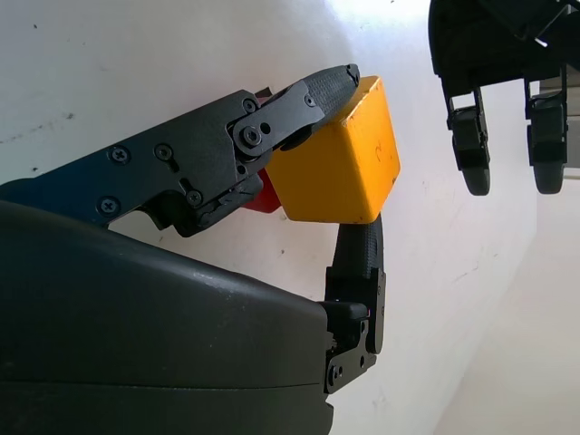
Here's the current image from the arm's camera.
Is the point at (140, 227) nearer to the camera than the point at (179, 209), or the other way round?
the point at (179, 209)
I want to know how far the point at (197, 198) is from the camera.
3.2 inches
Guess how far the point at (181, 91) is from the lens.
7.6 inches
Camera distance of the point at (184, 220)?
3.4 inches
